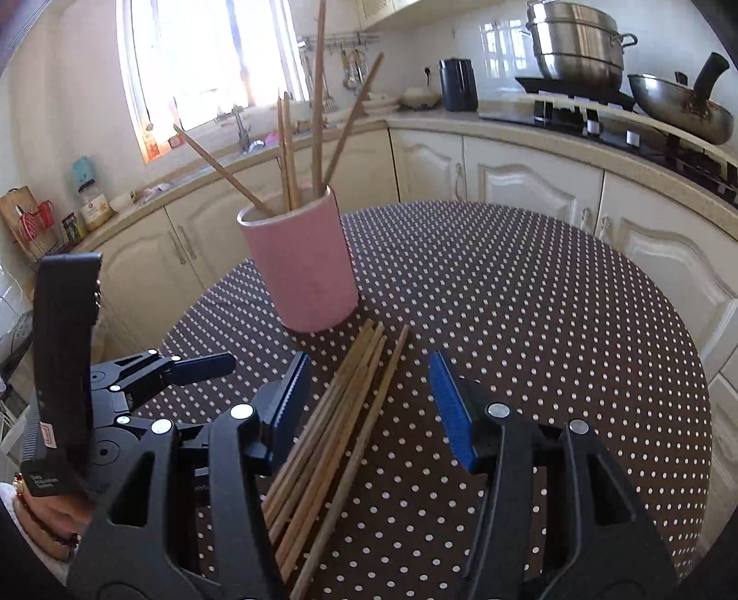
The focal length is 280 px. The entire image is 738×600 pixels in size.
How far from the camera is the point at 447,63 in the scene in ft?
2.66

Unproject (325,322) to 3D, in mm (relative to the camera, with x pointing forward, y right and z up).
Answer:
(245, -39, -33)

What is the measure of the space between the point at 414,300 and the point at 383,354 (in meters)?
0.07

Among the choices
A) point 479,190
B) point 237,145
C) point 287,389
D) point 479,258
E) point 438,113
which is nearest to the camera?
point 287,389

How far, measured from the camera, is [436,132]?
74.6cm

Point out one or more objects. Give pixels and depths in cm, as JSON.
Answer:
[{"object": "tall pink cylindrical cup", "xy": [300, 263], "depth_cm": 21.2}]

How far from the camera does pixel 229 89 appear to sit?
3.312ft

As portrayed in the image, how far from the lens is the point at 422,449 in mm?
149

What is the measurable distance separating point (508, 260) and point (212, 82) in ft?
5.32

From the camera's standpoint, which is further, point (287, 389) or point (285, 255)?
point (285, 255)

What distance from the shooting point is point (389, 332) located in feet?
0.76

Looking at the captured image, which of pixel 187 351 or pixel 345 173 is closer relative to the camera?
pixel 187 351

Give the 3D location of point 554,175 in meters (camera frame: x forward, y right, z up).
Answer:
(0.468, 0.383, 0.227)

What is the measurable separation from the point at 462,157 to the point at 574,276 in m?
0.58

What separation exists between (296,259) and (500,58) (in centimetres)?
137.3

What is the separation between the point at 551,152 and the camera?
446 millimetres

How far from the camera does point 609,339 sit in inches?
6.72

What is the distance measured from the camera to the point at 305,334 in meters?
0.25
